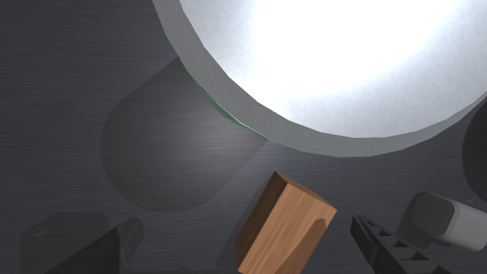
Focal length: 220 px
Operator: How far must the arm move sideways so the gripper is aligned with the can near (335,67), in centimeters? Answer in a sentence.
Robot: To be in line with the can near (335,67), the fingertips should slide 1.3 cm to the right.
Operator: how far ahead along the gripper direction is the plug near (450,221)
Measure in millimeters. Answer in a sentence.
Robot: In the gripper's forward direction, the gap from the tips to the plug near (450,221) measures 24 mm.
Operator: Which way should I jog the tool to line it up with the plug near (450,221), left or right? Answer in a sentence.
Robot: In the photo, the plug near (450,221) is found to the right of the gripper.
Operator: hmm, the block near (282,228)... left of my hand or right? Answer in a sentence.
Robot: To line up with the block near (282,228), the gripper must shift right.
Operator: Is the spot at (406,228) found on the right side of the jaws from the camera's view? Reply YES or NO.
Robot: YES
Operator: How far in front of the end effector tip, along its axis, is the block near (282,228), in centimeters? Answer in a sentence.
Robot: The along-axis distance from the fingertips to the block near (282,228) works out to 1.2 cm.
